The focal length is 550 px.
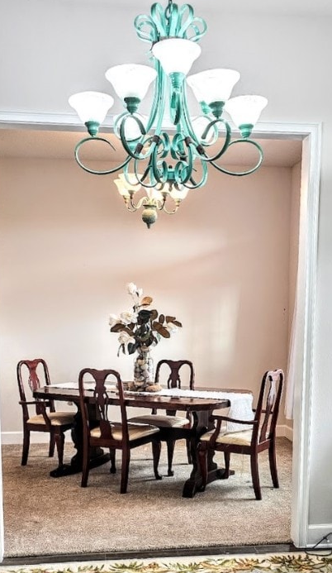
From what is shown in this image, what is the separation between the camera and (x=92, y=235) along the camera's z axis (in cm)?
572

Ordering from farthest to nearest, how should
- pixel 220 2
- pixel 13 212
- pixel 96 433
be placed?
pixel 13 212, pixel 96 433, pixel 220 2

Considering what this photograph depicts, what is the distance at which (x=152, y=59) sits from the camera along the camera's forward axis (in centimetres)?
227

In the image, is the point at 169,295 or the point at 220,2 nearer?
the point at 220,2

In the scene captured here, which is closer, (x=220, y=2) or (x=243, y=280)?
(x=220, y=2)

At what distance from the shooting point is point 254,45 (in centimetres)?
306

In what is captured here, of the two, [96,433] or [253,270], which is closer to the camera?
[96,433]

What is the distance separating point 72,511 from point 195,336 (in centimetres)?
248

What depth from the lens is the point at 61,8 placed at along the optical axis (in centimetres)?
294

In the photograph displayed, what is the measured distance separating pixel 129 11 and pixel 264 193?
3.21 metres

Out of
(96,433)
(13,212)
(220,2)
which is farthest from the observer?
(13,212)

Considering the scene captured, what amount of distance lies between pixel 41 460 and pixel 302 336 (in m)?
2.97

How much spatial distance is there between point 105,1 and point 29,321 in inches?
138

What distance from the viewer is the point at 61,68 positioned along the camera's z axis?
2.96 metres

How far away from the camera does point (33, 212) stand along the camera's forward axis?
5642mm

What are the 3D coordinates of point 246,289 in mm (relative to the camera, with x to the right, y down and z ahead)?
(867, 35, 5894)

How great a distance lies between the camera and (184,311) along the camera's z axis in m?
5.82

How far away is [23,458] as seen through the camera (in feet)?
15.9

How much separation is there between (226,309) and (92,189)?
190 cm

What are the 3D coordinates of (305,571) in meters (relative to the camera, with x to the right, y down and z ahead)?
(0.74, 1.52, 2.92)

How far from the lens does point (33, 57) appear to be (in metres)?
2.94

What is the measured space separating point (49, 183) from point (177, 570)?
3961 mm

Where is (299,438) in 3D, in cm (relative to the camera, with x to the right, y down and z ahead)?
(79, 90, 323)
